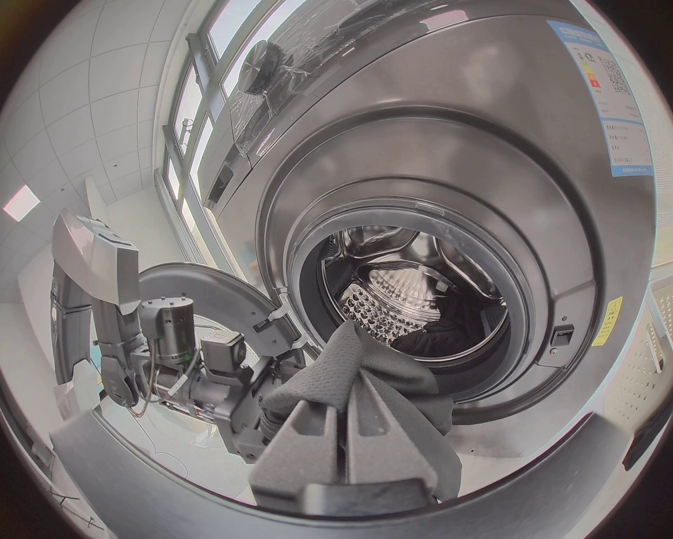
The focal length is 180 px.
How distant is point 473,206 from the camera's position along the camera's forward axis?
0.11 m

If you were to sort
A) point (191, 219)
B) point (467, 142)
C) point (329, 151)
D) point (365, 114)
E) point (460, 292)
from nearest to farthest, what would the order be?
point (467, 142)
point (365, 114)
point (329, 151)
point (460, 292)
point (191, 219)

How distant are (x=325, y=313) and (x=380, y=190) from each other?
0.856 ft

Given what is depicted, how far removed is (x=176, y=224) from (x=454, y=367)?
4005 millimetres

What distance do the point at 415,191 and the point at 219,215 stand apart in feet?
1.12

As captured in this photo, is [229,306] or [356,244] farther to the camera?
[356,244]

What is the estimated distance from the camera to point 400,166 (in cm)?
12.1

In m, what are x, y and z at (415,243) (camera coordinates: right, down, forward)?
(0.194, -0.062, 0.419)

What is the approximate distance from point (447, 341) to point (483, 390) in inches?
8.74

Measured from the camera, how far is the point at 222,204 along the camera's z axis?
0.919ft

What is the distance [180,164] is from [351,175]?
307.5cm

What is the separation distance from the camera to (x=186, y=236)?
268.6 cm

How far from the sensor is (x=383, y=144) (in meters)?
0.12

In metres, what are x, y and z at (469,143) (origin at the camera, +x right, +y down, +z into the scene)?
(0.085, -0.080, 0.085)

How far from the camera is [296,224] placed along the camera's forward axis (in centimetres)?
21.5

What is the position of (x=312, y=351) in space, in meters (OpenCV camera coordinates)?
(-0.052, 0.181, 0.380)

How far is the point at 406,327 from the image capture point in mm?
490

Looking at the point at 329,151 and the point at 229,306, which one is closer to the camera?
the point at 329,151

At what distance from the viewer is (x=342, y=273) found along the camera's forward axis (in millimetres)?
543

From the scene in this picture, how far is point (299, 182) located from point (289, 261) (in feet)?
0.39

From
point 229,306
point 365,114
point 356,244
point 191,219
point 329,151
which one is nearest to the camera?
point 365,114

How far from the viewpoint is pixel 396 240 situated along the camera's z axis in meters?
0.45

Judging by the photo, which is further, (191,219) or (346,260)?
(191,219)
